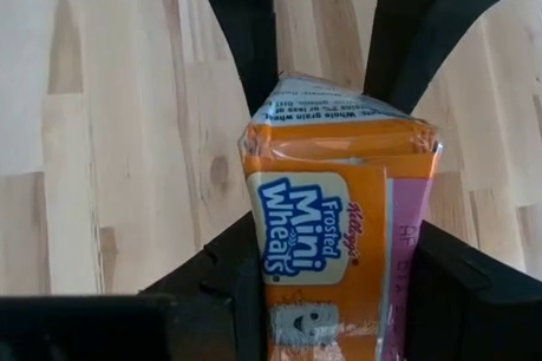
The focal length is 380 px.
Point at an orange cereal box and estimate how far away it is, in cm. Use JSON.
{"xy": [339, 155], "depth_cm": 7.4}
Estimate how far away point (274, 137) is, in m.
0.07
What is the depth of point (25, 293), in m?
0.33
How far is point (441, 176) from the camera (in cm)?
38.0
